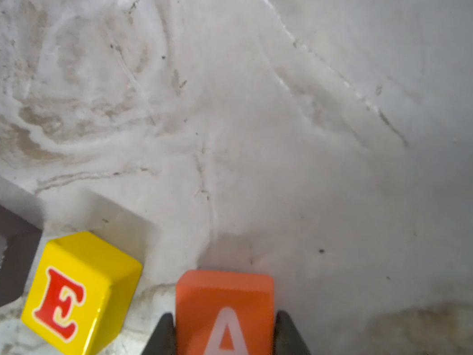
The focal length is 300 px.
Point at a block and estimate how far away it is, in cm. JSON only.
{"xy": [223, 303], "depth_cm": 8.7}
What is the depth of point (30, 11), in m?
0.134
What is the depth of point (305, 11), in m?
0.102
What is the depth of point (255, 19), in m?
0.107
